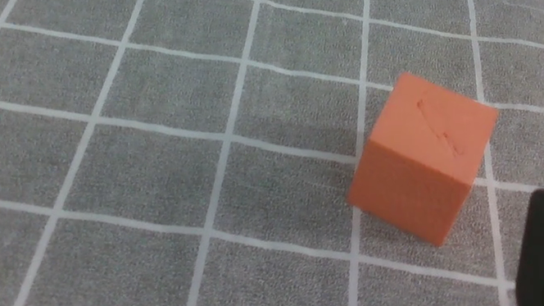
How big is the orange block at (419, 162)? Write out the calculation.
True size ≈ 4.6 cm
Edge pixels: (393, 224), (451, 91)
Size in the image = √((451 − 393)² + (224 − 91)²) = 145 px
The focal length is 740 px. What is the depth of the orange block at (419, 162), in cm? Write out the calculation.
Distance = focal length × true size / size in the image = 740 × 4.6 / 145 = 23.5 cm
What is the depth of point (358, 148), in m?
0.266
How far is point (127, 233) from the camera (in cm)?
22.5
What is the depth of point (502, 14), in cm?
34.0
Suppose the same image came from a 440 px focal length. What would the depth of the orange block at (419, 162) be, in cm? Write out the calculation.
Distance = focal length × true size / size in the image = 440 × 4.6 / 145 = 14.0 cm
